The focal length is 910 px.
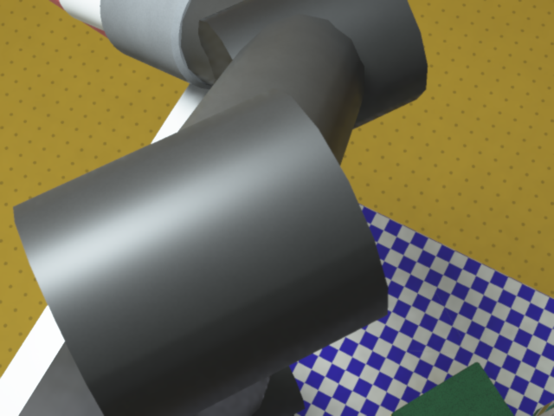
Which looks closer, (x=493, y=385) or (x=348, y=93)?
(x=348, y=93)

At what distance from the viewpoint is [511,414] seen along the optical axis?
77.6cm

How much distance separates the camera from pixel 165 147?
0.281 meters

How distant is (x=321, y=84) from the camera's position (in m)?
0.379

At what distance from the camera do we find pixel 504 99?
5.585ft

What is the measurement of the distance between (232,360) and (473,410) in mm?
557

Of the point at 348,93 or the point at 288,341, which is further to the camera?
the point at 348,93

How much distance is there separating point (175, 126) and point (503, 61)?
4.204ft

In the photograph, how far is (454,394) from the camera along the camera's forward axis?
782 millimetres

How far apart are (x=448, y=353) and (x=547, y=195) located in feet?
2.895

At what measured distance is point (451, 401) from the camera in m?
0.780

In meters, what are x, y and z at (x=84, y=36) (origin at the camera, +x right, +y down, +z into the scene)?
(-0.369, -0.328, 1.746)

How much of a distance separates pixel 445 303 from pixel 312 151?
0.606 meters

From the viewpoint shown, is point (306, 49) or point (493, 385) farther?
point (493, 385)

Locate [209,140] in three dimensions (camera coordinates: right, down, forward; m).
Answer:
(-0.020, -0.020, 0.275)

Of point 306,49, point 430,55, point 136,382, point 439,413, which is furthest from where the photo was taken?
point 430,55

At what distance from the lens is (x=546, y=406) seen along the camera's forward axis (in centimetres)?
77.0

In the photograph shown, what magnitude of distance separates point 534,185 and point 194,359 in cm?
146.5

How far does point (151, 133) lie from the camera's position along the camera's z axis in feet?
5.491

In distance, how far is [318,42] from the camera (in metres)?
0.412

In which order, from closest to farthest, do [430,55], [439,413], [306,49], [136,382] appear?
[136,382]
[306,49]
[439,413]
[430,55]

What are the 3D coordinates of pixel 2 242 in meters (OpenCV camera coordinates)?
(-0.482, 0.060, 1.596)
